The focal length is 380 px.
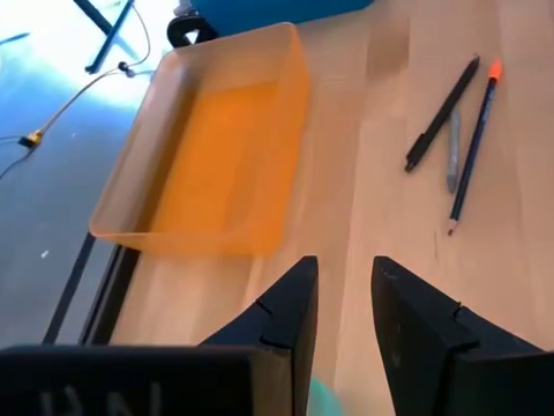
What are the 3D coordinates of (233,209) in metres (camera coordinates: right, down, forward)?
(-0.045, 0.002, 0.406)

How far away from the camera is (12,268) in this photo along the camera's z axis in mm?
2090

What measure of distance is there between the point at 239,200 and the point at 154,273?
120 mm

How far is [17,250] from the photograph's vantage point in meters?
2.149

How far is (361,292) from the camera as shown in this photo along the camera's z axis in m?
0.305

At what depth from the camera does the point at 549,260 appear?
0.254 metres

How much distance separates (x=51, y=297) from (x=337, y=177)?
191.8 centimetres

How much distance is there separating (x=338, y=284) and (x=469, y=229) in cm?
11.7

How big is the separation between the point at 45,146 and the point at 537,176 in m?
2.870

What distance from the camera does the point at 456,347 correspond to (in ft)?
0.183

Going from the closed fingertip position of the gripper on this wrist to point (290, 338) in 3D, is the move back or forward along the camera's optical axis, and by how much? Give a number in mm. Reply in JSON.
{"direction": "back", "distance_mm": 46}

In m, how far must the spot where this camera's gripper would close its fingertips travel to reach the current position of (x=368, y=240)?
0.224

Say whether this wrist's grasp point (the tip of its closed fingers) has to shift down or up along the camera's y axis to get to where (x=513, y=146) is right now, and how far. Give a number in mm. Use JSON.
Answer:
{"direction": "up", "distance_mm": 74}

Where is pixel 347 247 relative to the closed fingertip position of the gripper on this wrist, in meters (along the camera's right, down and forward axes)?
(0.043, 0.015, 0.221)

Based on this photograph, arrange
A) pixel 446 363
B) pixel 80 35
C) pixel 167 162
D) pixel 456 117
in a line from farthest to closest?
1. pixel 80 35
2. pixel 167 162
3. pixel 456 117
4. pixel 446 363

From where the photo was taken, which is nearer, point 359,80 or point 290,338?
point 290,338

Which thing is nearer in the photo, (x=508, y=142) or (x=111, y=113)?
(x=508, y=142)

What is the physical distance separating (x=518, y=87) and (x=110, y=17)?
3.593 m

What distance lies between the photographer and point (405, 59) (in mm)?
405

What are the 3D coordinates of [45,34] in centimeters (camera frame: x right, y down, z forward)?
(-204.6, -154.6, 352.1)

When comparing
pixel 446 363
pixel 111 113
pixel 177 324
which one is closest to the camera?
pixel 446 363

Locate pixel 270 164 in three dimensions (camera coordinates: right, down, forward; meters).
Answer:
(-0.005, -0.040, 0.348)

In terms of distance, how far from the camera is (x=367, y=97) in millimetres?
402

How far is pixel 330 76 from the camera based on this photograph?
0.441 m

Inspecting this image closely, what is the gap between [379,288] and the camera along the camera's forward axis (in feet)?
0.302

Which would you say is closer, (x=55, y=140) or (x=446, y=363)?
(x=446, y=363)

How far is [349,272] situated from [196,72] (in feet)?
1.130
